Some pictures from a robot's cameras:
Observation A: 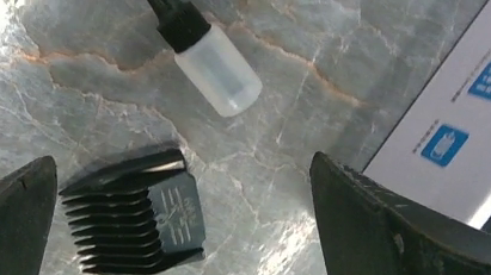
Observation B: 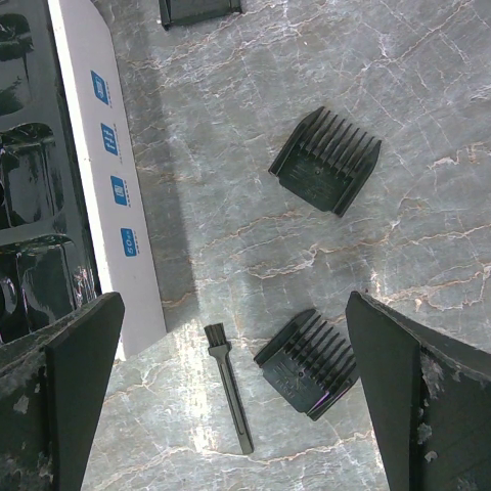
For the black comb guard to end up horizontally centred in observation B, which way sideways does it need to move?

Left

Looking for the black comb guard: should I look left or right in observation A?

Left

